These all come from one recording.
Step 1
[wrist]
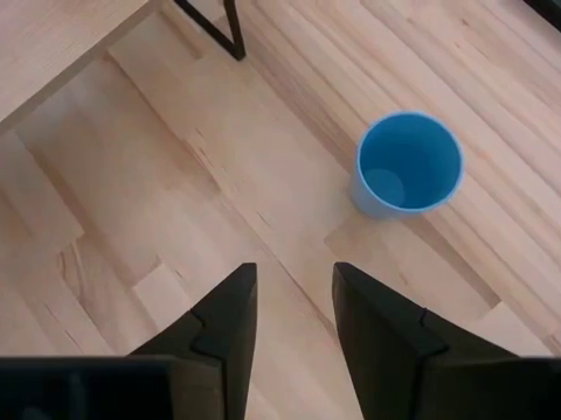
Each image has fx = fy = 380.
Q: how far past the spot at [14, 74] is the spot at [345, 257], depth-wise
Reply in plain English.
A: by 11.2 cm
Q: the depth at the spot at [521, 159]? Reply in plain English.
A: It's about 39.1 cm away.
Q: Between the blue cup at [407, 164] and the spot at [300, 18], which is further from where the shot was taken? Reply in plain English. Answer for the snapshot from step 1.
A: The spot at [300, 18], it's more distant.
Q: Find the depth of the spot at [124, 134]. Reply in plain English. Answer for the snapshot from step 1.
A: Approximately 40.9 cm.
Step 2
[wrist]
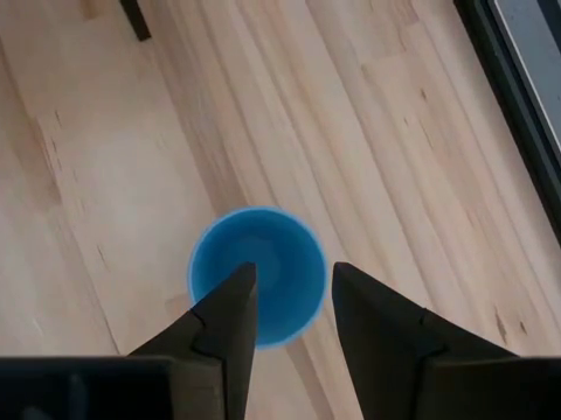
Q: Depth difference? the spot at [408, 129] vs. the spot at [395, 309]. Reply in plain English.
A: The gap is 26.7 cm.
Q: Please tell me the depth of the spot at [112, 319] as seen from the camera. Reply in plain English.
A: I'd estimate 29.4 cm.
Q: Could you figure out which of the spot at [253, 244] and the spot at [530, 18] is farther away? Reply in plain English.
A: The farther one is the spot at [530, 18].
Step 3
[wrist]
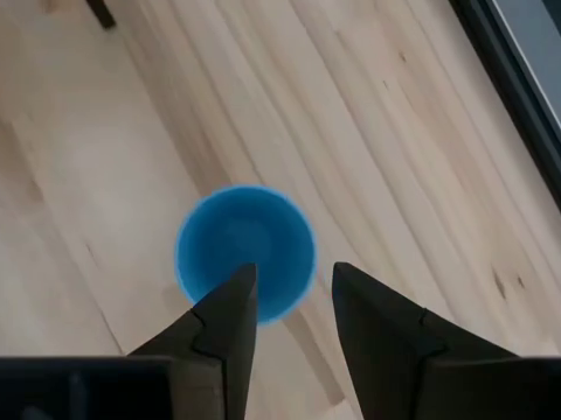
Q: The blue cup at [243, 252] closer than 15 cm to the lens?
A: no
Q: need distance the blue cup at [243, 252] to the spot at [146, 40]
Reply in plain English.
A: Estimated: 19.4 cm.
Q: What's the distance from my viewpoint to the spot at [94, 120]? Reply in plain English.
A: About 30.0 cm from the camera.
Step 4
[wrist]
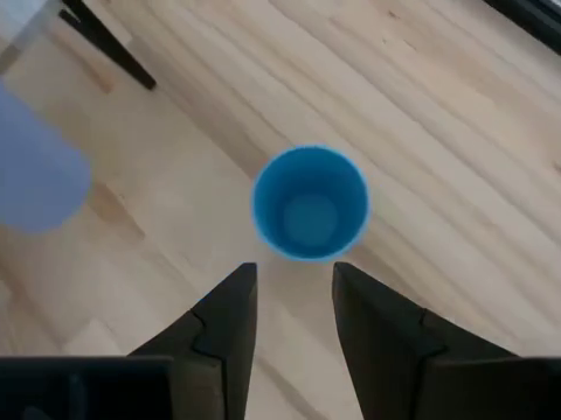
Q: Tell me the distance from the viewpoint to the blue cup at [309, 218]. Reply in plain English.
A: The camera is 35.3 cm from the blue cup at [309, 218].
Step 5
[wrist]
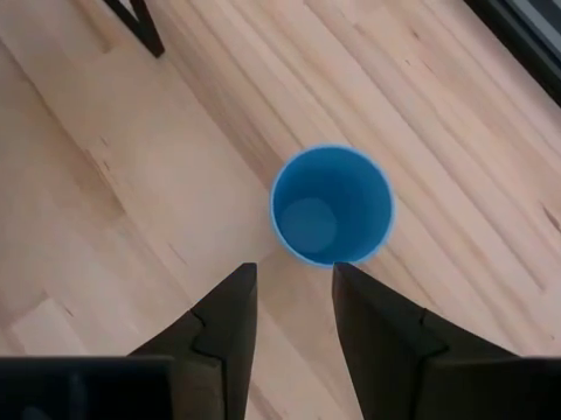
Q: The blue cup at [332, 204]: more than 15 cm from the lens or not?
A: yes
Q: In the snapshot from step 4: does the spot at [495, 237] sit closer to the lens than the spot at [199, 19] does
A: yes
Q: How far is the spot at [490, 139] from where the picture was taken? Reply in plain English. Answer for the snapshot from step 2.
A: Close to 35.4 cm.
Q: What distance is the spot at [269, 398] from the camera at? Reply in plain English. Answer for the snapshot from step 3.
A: Depth: 30.5 cm.
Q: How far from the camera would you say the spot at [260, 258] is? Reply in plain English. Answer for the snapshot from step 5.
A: About 33.0 cm from the camera.
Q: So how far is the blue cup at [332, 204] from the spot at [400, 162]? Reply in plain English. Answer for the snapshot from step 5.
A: They're about 7.9 cm apart.
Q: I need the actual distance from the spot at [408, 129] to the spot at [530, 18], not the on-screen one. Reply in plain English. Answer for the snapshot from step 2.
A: About 16.4 cm, straight-line.
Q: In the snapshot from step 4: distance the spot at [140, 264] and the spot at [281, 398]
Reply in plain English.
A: Straight line: 18.0 cm.
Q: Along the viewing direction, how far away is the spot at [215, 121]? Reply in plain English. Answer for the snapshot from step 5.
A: The spot at [215, 121] sits about 34.7 cm away.
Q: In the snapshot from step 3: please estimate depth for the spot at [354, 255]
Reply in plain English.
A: It's roughly 32.2 cm from the lens.
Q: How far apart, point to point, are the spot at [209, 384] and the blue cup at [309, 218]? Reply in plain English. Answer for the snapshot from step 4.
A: Around 30.7 cm.
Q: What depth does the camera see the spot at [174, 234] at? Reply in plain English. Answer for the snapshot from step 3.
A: The spot at [174, 234] sits about 30.3 cm away.
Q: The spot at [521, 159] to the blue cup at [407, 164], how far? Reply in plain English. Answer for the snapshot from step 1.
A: Close to 12.8 cm.
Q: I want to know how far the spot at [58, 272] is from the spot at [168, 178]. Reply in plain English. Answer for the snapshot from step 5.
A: They're about 12.4 cm apart.
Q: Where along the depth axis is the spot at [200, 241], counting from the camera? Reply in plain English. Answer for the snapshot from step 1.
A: 38.3 cm from the camera.
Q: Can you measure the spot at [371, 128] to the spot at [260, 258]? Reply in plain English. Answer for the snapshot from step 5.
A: Roughly 15.9 cm.
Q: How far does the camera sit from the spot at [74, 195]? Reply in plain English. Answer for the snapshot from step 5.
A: It's about 32.6 cm away.
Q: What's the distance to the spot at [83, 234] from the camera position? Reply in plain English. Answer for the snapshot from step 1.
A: Its depth is about 38.9 cm.
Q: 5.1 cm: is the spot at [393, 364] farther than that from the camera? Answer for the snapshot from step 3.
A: yes
